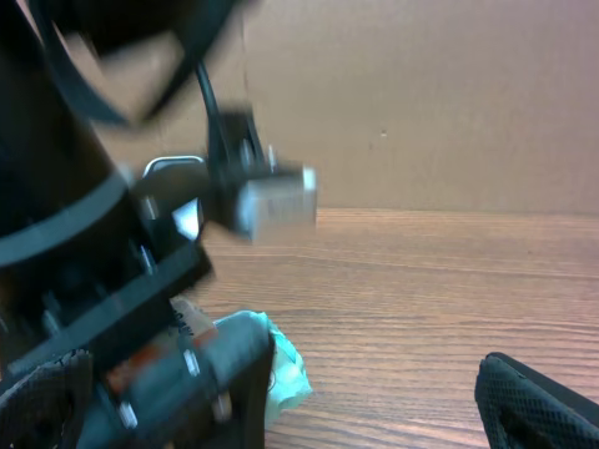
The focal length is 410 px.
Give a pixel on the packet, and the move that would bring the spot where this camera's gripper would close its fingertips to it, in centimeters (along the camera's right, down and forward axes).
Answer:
(286, 366), offset (-0.3, 3.4, 10.1)

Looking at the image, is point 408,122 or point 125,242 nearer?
point 125,242

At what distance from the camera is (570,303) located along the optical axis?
409 mm

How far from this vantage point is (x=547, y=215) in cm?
59.3

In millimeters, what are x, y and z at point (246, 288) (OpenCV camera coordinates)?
(-59, 71, 446)

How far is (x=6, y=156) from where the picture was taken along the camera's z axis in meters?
0.102

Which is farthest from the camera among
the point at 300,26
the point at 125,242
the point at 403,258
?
the point at 300,26

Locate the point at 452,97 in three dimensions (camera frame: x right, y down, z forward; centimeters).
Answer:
(20.4, -16.9, 54.5)

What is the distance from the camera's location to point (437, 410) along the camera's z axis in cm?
30.0

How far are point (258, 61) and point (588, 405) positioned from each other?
22.24 inches

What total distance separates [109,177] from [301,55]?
47.5 cm

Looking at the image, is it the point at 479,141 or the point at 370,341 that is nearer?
the point at 370,341

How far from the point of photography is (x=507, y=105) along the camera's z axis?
54.0cm

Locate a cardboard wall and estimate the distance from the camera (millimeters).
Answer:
(488, 100), 540 millimeters

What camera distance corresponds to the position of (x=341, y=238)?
0.547 m

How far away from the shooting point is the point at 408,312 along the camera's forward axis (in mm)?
404

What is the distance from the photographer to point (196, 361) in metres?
0.113

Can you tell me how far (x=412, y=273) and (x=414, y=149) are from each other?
0.669 ft

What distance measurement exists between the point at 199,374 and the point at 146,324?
22 millimetres
